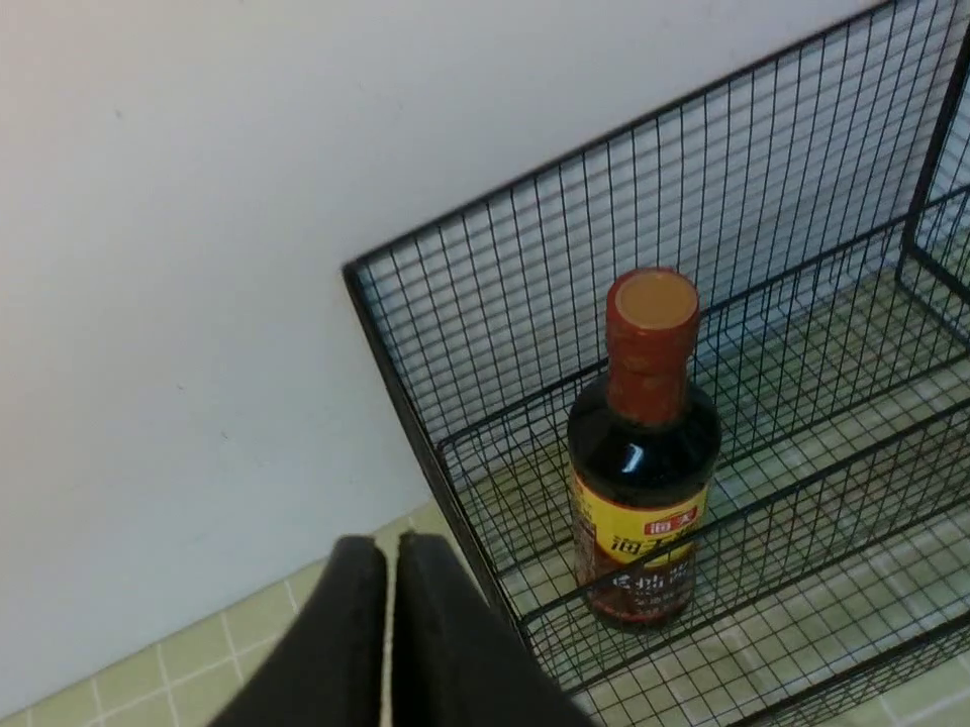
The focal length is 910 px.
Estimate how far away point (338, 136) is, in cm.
39.3
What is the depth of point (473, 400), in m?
0.57
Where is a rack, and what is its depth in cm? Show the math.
Location: (806, 183)
Endpoints: (657, 110), (922, 669)
Size in pixels = sqrt((922 - 657)^2 + (669 - 110)^2) = 619 px
Actual size: about 34.2 cm
Distance = focal length * actual size / size in pixels = 910 * 34.2 / 619 = 50.3 cm
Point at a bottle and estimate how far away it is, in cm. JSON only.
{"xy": [645, 420], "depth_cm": 39.3}
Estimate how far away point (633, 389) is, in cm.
38.0
